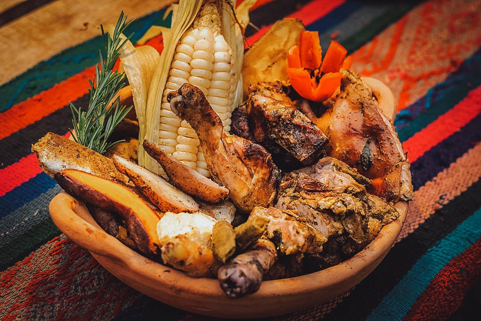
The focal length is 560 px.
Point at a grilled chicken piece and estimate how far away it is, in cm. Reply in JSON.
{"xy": [366, 139], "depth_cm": 42.6}
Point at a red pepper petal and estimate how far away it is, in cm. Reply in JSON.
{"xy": [310, 50], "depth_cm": 48.7}
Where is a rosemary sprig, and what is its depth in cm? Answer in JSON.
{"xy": [102, 94], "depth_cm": 42.0}
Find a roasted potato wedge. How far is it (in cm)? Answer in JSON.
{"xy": [116, 204], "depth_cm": 34.6}
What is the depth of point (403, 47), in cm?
65.9
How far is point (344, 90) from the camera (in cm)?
45.4
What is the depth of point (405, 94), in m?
0.595
